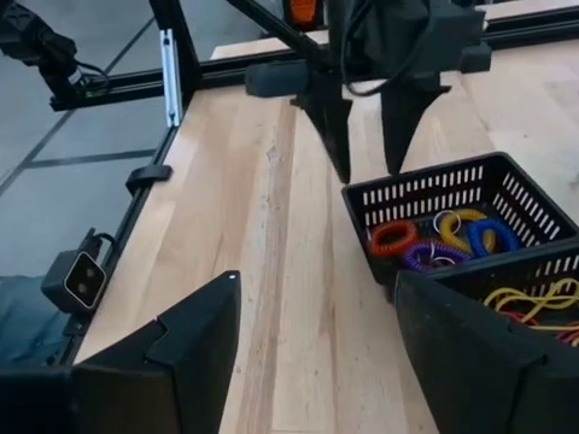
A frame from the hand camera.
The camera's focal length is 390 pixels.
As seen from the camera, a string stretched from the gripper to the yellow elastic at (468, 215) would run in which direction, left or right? right
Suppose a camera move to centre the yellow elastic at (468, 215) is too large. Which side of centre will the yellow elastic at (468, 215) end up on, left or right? left
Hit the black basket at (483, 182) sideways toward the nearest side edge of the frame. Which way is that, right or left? right
